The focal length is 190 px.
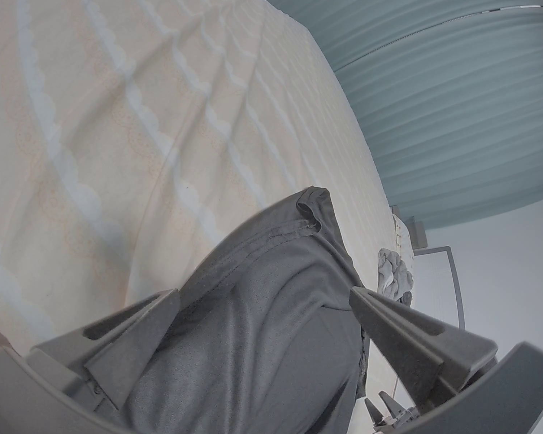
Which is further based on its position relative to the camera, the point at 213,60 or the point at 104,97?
the point at 213,60

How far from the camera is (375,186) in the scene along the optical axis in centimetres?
93.0

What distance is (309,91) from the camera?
17.14 inches

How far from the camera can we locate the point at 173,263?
4.97 inches

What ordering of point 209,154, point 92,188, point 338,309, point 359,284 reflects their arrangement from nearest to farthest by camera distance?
point 92,188 → point 209,154 → point 338,309 → point 359,284

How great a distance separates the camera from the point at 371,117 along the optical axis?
125.9 cm

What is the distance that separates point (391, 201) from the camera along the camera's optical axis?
1.661m

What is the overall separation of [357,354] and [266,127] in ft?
1.722

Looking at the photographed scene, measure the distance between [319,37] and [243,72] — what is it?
1.438 m

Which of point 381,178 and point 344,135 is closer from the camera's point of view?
point 344,135

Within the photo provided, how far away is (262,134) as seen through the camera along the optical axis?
9.19 inches

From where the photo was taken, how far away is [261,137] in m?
0.231

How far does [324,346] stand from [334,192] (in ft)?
0.978

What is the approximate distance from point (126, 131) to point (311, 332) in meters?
0.314

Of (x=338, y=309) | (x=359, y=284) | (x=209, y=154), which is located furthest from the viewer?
(x=359, y=284)

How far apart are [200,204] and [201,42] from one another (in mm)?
211

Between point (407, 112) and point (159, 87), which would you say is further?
point (407, 112)

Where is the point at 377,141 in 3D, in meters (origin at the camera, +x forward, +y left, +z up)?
(1.355, -0.883, 0.602)

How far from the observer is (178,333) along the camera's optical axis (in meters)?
0.114

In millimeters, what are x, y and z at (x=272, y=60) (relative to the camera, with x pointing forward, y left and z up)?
(310, -6, 321)

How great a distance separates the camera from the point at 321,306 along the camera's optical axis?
0.273 m

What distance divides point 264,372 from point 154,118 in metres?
0.260

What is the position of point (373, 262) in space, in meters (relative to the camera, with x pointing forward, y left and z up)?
(0.594, -0.350, -0.158)
